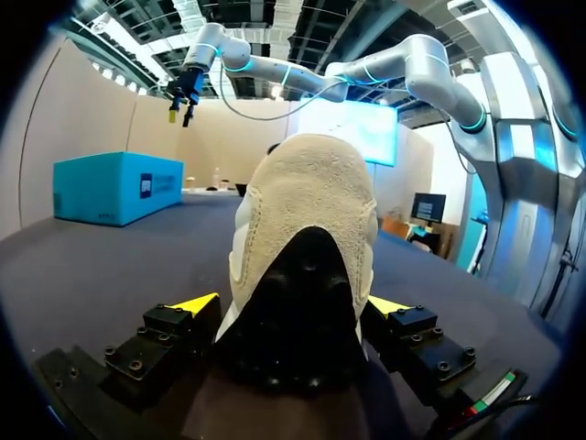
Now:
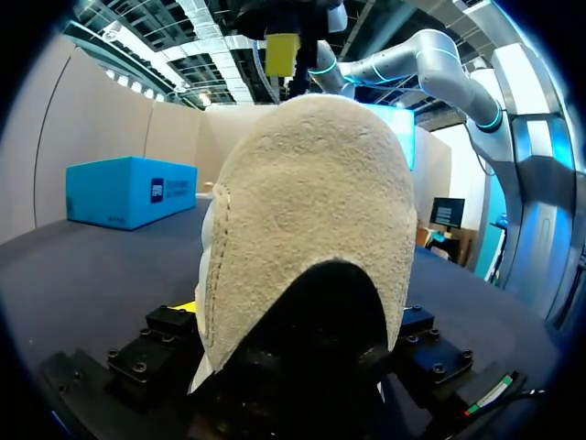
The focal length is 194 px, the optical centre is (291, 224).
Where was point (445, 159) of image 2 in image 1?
[427, 155]
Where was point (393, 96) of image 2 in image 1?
[376, 93]
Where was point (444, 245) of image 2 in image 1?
[425, 239]
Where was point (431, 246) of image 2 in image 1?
[413, 239]
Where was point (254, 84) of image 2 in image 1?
[236, 79]
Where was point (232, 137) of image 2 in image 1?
[214, 132]
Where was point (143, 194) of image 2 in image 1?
[132, 190]
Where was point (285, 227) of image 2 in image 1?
moved
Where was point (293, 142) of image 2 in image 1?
moved
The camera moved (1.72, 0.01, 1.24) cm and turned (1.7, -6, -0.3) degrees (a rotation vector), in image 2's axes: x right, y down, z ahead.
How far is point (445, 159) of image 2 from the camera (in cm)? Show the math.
Same point in image 1: (427, 155)
Lens distortion: too large to triangulate
Depth by eye ≈ 208.2 cm
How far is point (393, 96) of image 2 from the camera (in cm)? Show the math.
Same point in image 1: (376, 93)
Lens distortion: too large to triangulate
Depth by eye ≈ 373.7 cm
